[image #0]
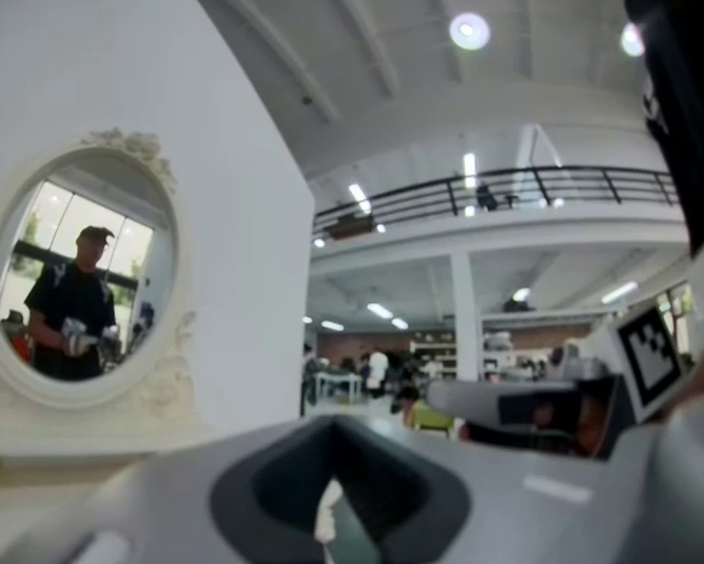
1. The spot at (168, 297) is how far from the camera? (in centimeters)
approximately 45 centimeters
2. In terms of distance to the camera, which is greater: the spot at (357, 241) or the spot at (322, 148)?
the spot at (322, 148)
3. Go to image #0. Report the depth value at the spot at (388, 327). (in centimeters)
approximately 636 centimeters
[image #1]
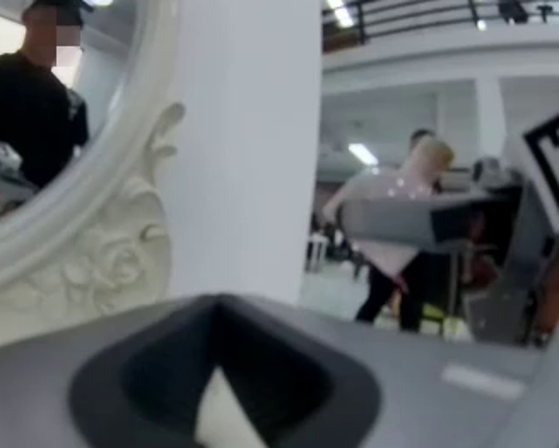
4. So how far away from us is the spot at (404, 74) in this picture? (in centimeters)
approximately 229 centimeters
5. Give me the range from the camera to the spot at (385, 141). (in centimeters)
approximately 439 centimeters
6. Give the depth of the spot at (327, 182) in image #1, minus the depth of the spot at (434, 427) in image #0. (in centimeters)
290 centimeters
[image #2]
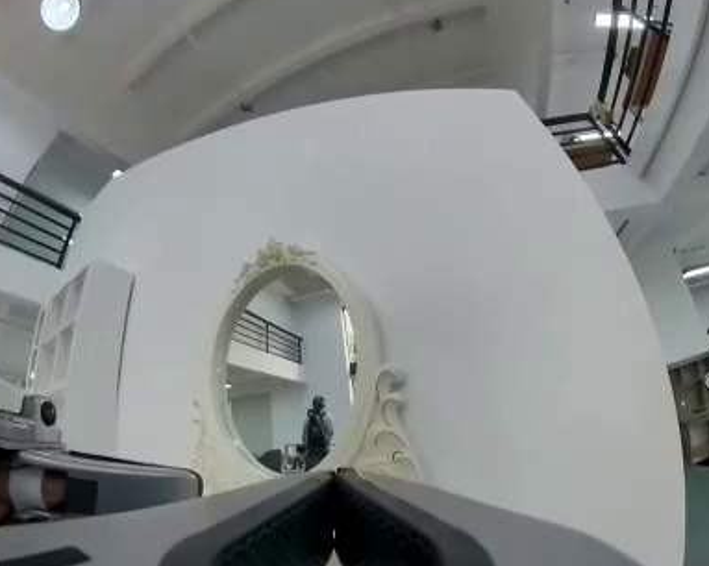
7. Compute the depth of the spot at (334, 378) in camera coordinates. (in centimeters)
approximately 66 centimeters
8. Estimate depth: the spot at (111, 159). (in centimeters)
approximately 350 centimeters
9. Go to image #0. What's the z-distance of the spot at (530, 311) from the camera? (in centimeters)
approximately 233 centimeters
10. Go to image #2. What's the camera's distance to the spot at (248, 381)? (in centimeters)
approximately 75 centimeters
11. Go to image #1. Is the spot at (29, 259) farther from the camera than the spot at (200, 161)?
no
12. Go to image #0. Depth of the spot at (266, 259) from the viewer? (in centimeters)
approximately 86 centimeters
